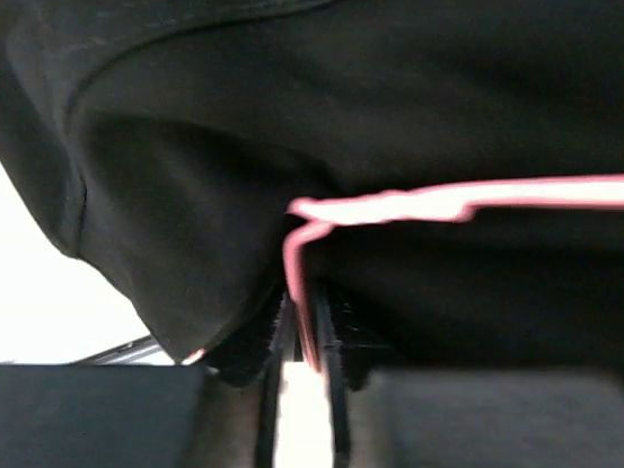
What's the as-the-crow-flies distance from the point at (67, 285) to the point at (493, 106)? Answer in cm. Return JSON. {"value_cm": 18.8}
Find the distance between the point at (314, 105) and the point at (599, 122). Answer in cm. Return JSON. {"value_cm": 6.2}
What's the distance to the point at (479, 115) from the camera position? Answer in cm. Return JSON. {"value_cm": 9.7}
How far is the point at (67, 285) from where the picture was taken? Answer in cm. Return JSON. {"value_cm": 19.7}
how far between the point at (497, 360) and the point at (263, 432)
Answer in cm. Return JSON. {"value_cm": 6.4}
Need depth of the point at (599, 122) from the camera. Answer in cm. Return JSON. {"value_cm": 9.1}
What's the range from the camera to the point at (314, 105)? Answer in cm. Return JSON. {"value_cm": 10.7}
